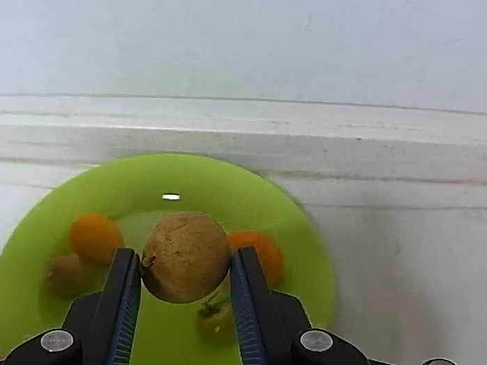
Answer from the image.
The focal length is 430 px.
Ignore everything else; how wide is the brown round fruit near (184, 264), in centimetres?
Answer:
2.4 cm
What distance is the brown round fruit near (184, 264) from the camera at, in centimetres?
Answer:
11.1 cm
